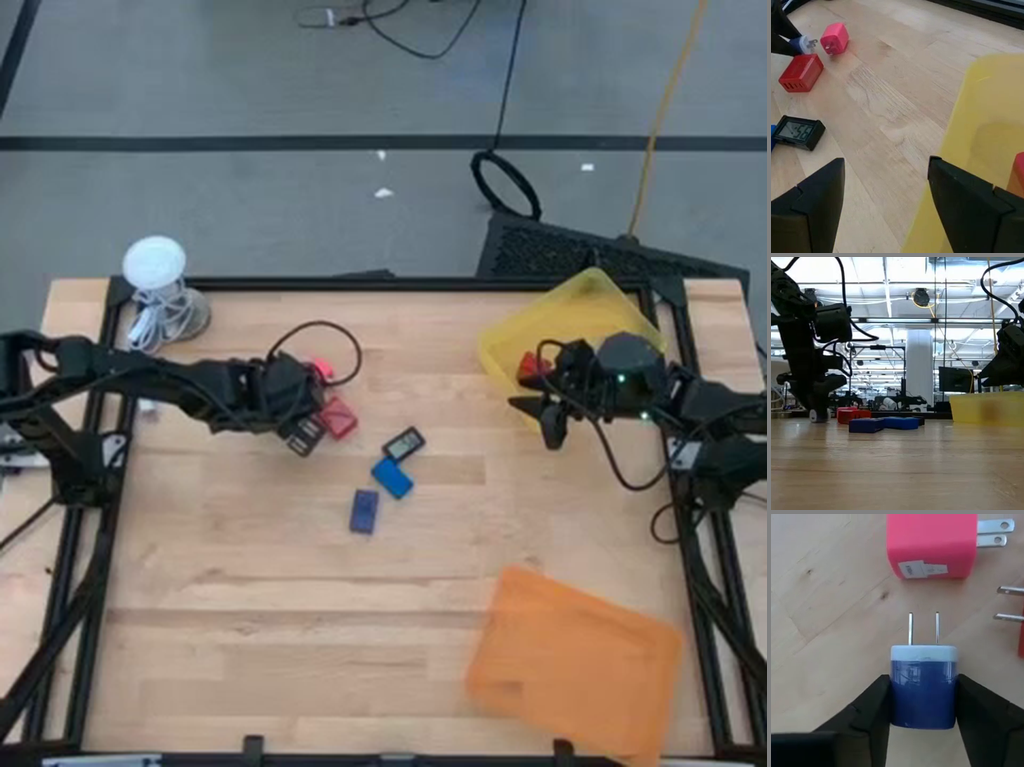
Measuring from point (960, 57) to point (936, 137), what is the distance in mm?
117

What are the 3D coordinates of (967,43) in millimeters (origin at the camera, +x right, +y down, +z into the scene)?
(85, -103, 297)

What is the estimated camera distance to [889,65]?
30.9cm

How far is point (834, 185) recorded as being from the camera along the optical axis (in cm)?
7.9

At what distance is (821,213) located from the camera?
6.6cm

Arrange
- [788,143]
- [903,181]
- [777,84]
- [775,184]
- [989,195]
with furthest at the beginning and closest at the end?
1. [777,84]
2. [788,143]
3. [775,184]
4. [903,181]
5. [989,195]

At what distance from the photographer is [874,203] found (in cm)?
19.6

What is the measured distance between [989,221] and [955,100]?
0.191m

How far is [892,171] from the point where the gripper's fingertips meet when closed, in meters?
0.104

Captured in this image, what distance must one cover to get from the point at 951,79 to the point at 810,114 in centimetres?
17.9

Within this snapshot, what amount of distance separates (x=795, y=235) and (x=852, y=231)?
151mm

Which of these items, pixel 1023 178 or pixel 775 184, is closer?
pixel 1023 178

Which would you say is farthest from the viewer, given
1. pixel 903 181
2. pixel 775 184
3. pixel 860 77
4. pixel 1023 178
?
pixel 860 77

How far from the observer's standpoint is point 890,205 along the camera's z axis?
0.192m

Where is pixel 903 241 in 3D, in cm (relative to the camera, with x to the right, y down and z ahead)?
(0.4, 8.7, 17.2)

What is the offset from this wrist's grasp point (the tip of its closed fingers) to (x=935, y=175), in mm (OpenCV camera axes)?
(22, 1, -11)

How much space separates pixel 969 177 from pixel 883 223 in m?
0.121

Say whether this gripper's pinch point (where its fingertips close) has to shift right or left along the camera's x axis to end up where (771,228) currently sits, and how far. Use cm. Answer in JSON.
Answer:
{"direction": "left", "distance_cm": 1.6}

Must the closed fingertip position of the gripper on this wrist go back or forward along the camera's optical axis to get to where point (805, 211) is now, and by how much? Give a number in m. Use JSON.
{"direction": "back", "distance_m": 0.054}

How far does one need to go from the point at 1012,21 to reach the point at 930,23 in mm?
107

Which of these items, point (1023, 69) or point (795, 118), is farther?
point (795, 118)

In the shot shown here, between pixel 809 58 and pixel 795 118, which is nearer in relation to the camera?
pixel 795 118

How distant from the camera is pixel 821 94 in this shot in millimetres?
308

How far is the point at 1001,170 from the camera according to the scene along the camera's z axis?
191 millimetres

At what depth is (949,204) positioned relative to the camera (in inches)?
3.44

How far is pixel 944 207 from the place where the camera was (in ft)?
0.299

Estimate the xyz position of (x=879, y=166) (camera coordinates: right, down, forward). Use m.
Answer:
(-0.018, 0.038, 0.217)
